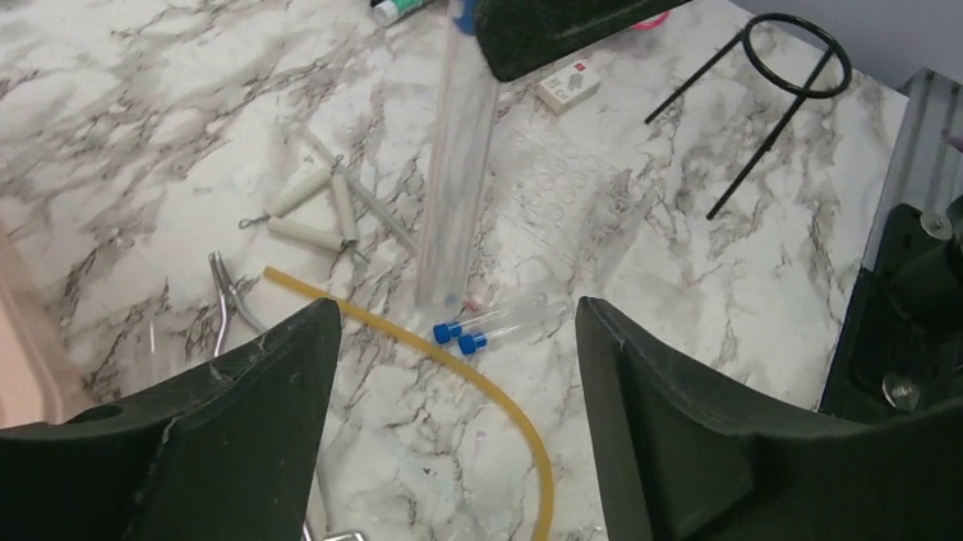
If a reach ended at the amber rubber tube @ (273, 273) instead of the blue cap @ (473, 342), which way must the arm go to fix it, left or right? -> right
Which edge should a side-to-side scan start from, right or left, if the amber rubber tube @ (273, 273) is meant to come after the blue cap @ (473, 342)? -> right
